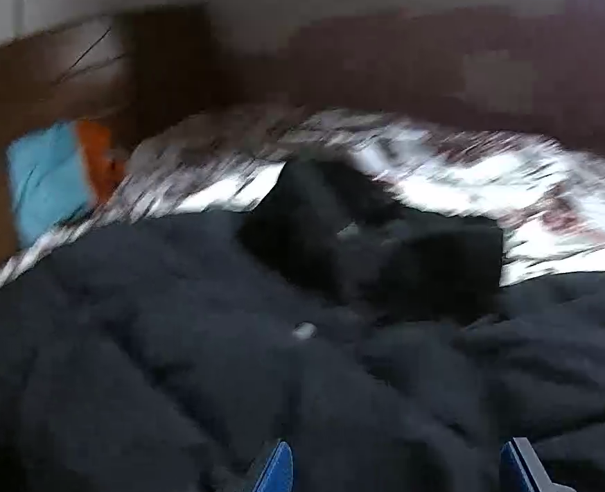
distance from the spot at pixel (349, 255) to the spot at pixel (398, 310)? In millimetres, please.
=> roughly 59 millimetres
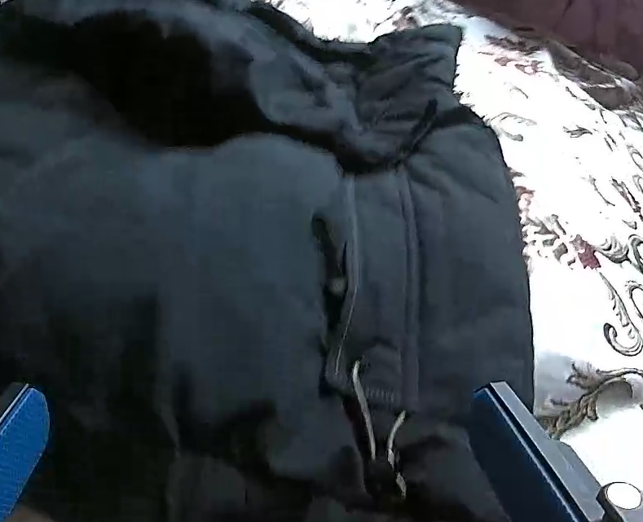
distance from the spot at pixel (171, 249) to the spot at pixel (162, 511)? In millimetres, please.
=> roughly 102 millimetres
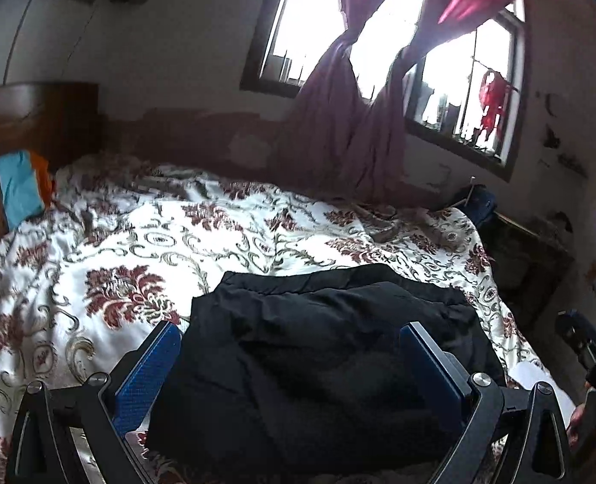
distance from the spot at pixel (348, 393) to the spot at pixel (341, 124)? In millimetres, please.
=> roughly 1215 millimetres
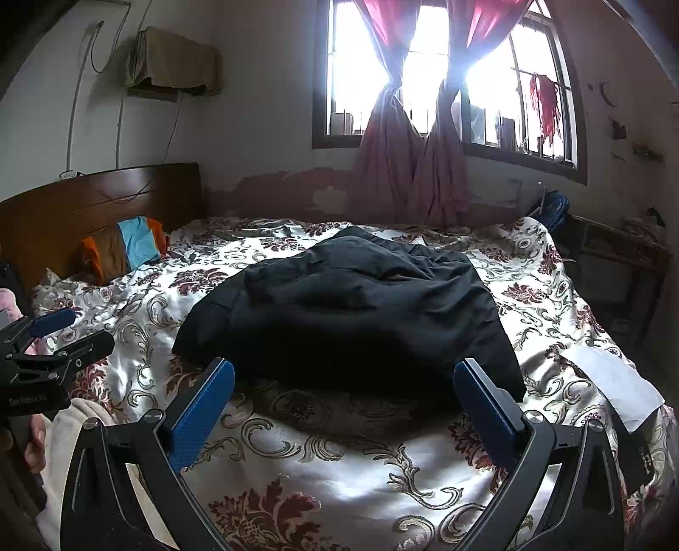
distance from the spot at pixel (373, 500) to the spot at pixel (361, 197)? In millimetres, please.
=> roughly 1366 millimetres
